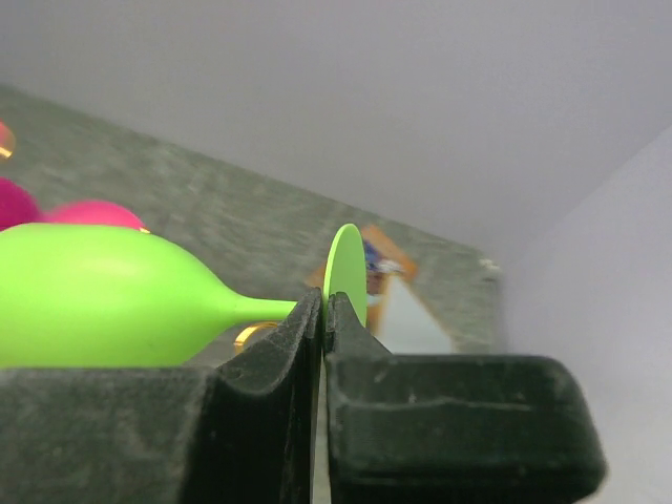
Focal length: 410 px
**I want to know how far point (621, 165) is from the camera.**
About 26.1 in

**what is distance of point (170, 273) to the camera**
About 7.1 in

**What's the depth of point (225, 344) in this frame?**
About 23.6 in

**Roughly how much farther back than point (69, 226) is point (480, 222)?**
About 24.8 in

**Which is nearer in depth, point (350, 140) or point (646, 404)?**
Point (646, 404)

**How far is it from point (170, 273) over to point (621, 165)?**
About 28.7 in

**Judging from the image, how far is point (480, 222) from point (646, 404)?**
About 16.6 in

